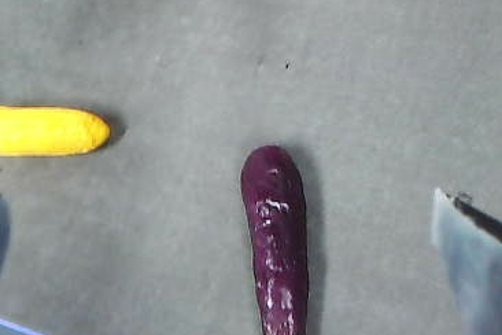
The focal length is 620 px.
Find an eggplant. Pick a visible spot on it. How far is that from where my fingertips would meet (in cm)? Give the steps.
Where the fingertips would meet: at (229, 209), depth ~ 13.4 cm
Eggplant: at (272, 194), depth ~ 42.8 cm
Ahead = object depth - fingertip depth = 42.8 - 13.4 = 29.4 cm
Right of the fingertips ~ 2.9 cm
Down from the fingertips ~ 4.6 cm
Total distance = sqrt(ahead**2 + right**2 + down**2) = sqrt(29.4**2 + 2.9**2 + 4.6**2) = 29.9 cm
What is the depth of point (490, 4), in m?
0.473
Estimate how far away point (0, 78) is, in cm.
61.9
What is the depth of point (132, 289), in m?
0.475
